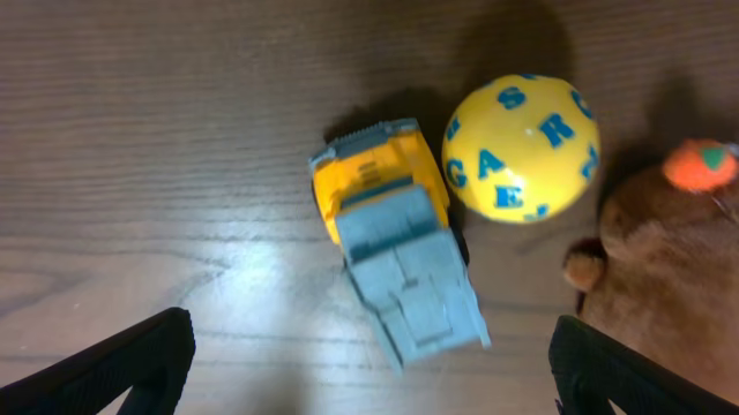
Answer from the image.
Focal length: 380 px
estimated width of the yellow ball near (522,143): 6.1 cm
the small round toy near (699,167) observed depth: 16.2 cm
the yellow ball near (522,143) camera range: 14.1 cm
